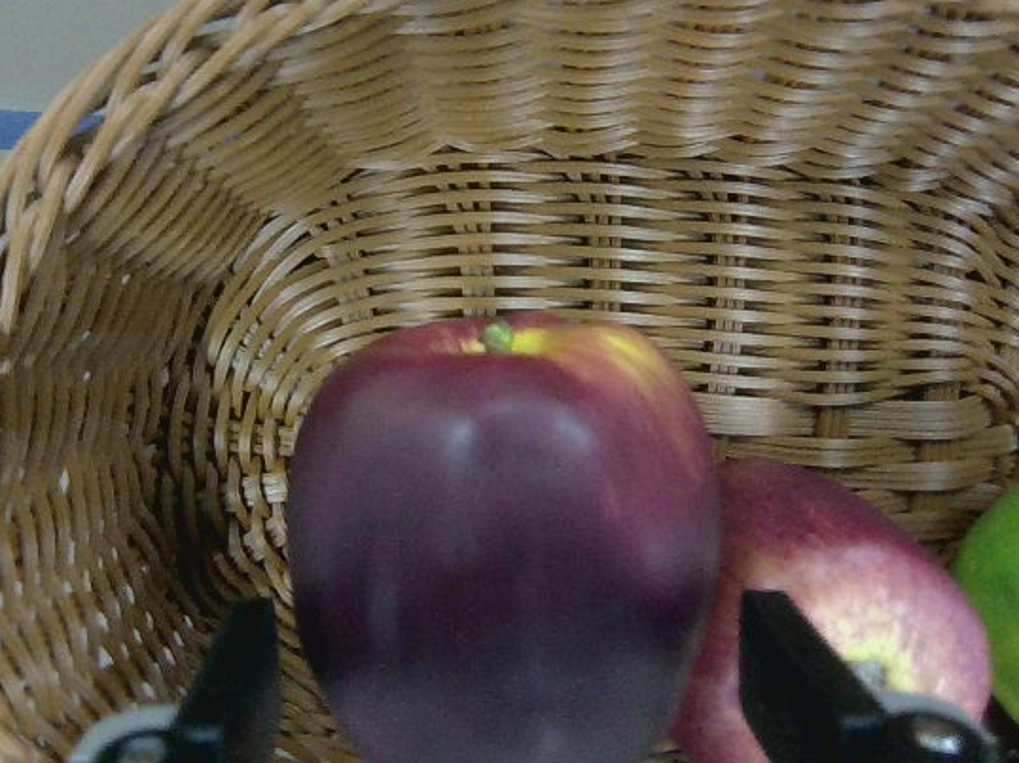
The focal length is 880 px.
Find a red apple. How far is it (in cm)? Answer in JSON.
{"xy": [504, 534], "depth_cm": 15.2}
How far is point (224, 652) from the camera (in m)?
0.131
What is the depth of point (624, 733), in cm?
15.8
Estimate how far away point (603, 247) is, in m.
0.223
